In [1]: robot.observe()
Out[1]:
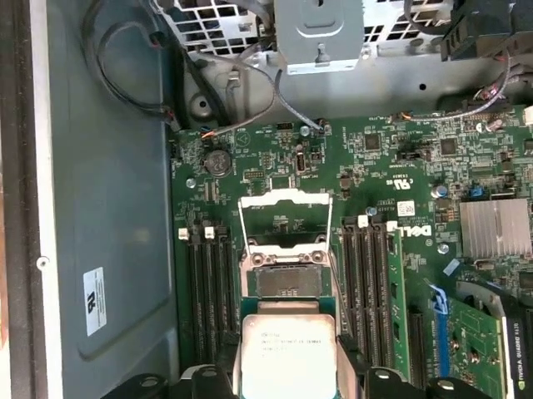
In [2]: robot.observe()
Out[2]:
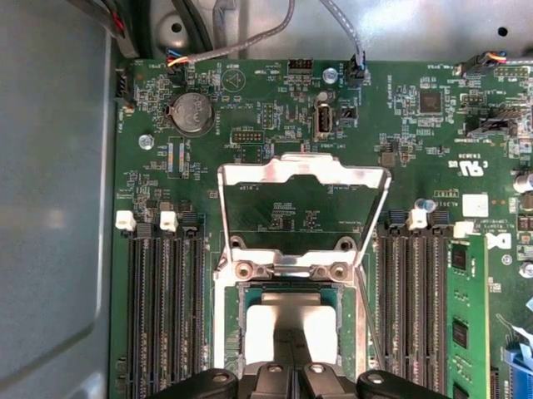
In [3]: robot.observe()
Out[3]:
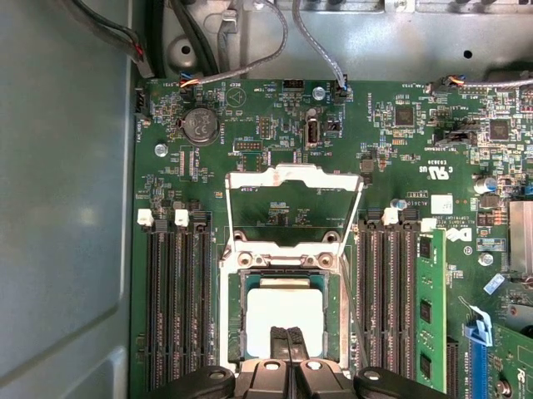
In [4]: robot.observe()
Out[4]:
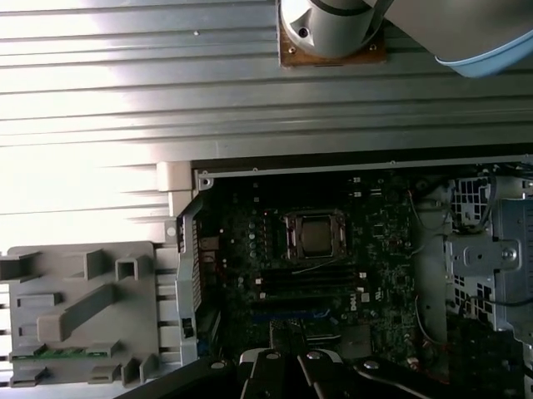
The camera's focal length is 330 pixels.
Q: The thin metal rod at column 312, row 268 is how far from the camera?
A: 0.473 m
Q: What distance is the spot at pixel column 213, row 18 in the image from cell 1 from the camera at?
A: 0.223 m
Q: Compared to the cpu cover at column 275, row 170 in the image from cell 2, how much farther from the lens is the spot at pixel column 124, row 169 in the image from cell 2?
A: 0.054 m
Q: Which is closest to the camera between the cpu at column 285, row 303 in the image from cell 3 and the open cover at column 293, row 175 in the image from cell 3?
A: the open cover
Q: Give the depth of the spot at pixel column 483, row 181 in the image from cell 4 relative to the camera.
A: 0.408 m
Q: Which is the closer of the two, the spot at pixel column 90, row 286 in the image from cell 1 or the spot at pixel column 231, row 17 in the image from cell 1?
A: the spot at pixel column 90, row 286 in the image from cell 1
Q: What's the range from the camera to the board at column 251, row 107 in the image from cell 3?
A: 0.199 m
